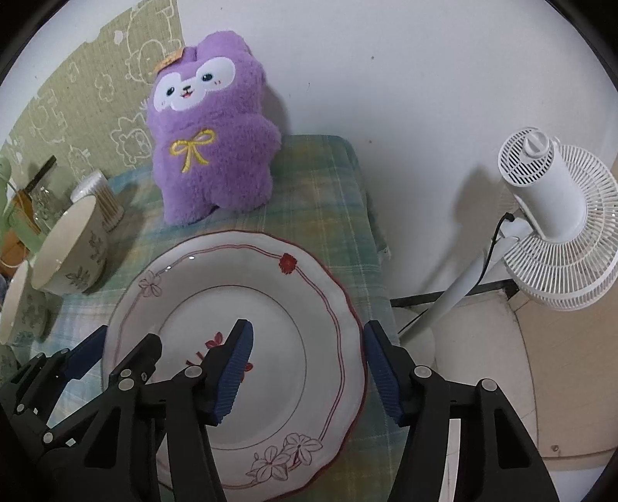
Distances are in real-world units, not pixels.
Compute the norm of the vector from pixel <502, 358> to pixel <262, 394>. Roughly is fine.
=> It comes to 108 cm.
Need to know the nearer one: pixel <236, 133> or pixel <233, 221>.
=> pixel <236, 133>
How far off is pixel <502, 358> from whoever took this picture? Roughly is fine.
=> That's 70 cm.
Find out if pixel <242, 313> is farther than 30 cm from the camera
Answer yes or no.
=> no
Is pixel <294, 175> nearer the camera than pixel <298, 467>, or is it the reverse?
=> Pixel <298, 467> is the nearer one.
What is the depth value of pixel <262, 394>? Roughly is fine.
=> That's 13 cm.
